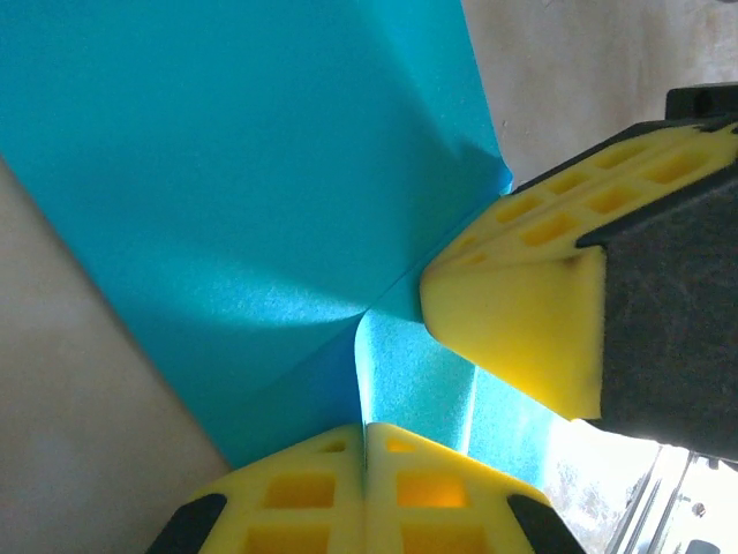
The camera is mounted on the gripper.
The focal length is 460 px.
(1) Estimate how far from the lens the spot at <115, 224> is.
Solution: 62 mm.
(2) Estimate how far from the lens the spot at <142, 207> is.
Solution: 64 mm.
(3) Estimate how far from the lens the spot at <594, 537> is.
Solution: 187 mm.
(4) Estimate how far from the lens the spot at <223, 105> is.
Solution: 70 mm.
